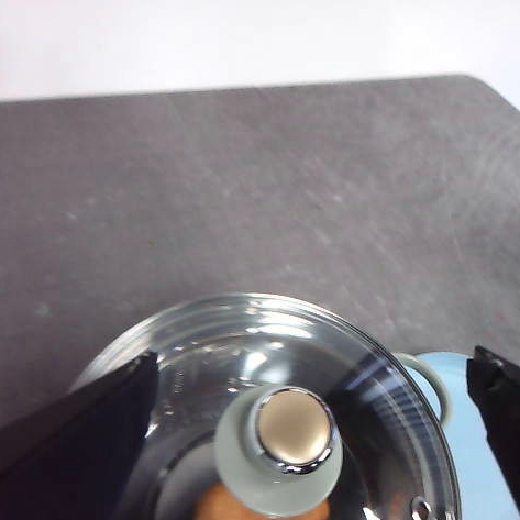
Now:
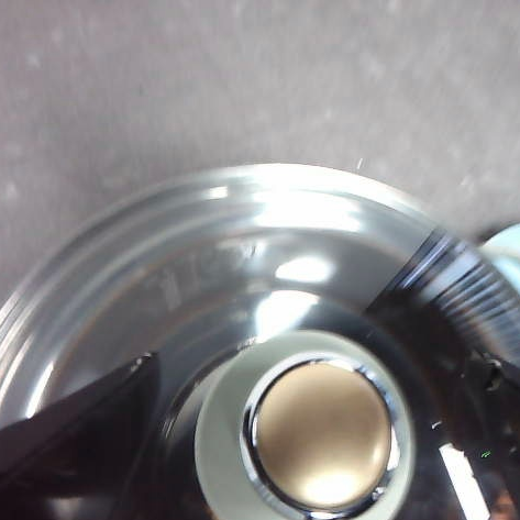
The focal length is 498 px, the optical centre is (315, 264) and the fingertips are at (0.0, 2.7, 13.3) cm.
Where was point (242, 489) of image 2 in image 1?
[246, 464]
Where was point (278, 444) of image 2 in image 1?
[269, 428]
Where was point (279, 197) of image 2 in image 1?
[263, 313]
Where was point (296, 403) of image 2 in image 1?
[281, 409]
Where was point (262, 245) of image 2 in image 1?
[248, 346]
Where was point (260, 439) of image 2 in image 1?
[260, 424]
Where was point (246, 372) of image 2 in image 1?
[249, 401]
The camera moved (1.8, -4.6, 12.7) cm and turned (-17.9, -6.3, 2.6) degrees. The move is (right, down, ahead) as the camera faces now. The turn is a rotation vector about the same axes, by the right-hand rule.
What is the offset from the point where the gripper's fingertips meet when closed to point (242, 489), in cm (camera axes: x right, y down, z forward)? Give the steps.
Match in image 1: (246, 464)
Lens distortion: small
Without the rotation = (246, 464) rotated by (17.9, 6.3, -2.6) degrees = (310, 299)
Disparity in y = 299 - 489 = -190 px
Pixels from centre = 299 - 264 = 35 px
Depth = (focal length × move down - pixels from centre × move ahead) / disparity = (498 × (-4.6) - 35 × 12.7) / (-190) = (-2290.8 - 444.5) / (-190) = -2735.3 / (-190) = 14.4 cm
Right of the camera = (x - centre x) × depth / focal length = (242 - 315) × 14.4 / 498 = -2.1 cm
Down from the camera = (y - centre y) × depth / focal length = (489 - 264) × 14.4 / 498 = 6.5 cm
From the fingertips = (right, down, depth) - fingertips = (-2.1, 6.5, 14.4) - (0.0, 2.7, 13.3) = (-2.1, 3.8, 1.1) cm
If I closed now, would that point be between the fingertips? no
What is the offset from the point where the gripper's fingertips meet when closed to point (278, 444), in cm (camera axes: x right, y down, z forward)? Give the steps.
Match in image 1: (269, 428)
Lens distortion: small
Without the rotation = (269, 428) rotated by (17.9, 6.3, -2.6) degrees = (329, 267)
Disparity in y = 267 - 444 = -177 px
Pixels from centre = 267 - 264 = 3 px
Depth = (focal length × move down - pixels from centre × move ahead) / disparity = (498 × (-4.6) - 3 × 12.7) / (-177) = (-2290.8 - 38.1) / (-177) = -2328.9 / (-177) = 13.2 cm
Right of the camera = (x - centre x) × depth / focal length = (278 - 315) × 13.2 / 498 = -1.0 cm
Down from the camera = (y - centre y) × depth / focal length = (444 - 264) × 13.2 / 498 = 4.8 cm
From the fingertips = (right, down, depth) - fingertips = (-1.0, 4.8, 13.2) - (0.0, 2.7, 13.3) = (-1.0, 2.1, -0.1) cm
If I closed now, would that point be between the fingertips? no
